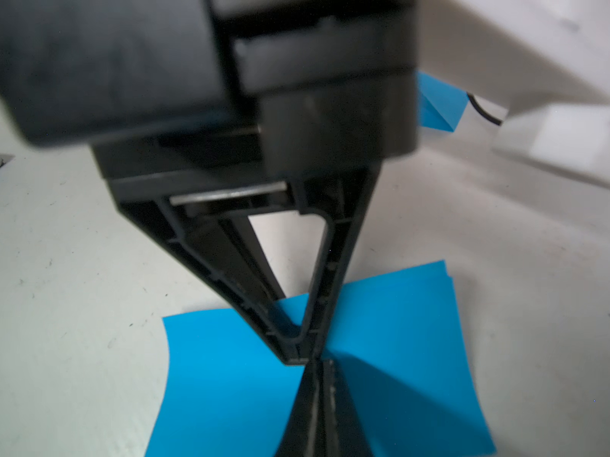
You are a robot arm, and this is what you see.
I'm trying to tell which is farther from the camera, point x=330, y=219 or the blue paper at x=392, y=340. The more distant is the blue paper at x=392, y=340.
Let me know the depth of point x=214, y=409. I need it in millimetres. Roughly 102 millimetres from the viewpoint.
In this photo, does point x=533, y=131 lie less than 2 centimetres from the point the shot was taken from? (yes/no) no
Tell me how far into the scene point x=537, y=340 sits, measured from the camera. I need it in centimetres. Around 9.3 centimetres.
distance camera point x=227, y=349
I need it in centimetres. I'd estimate 11.2 centimetres.
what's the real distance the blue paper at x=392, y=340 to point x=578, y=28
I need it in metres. About 0.098 metres apart.
